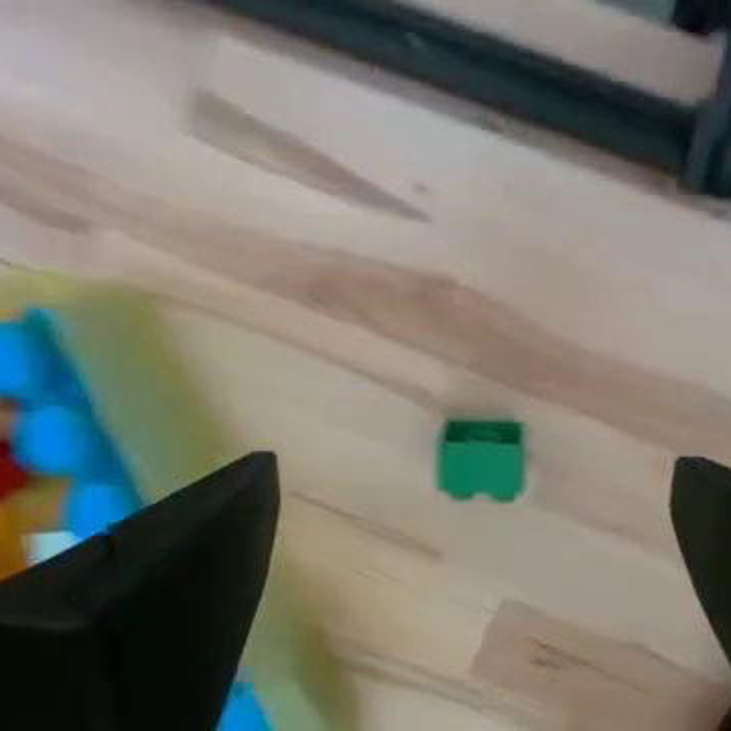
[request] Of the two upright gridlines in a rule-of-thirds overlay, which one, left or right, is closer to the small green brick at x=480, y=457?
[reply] Right
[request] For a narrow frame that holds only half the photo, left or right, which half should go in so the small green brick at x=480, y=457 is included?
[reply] Right
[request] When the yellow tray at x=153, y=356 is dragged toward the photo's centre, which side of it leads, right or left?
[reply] Right
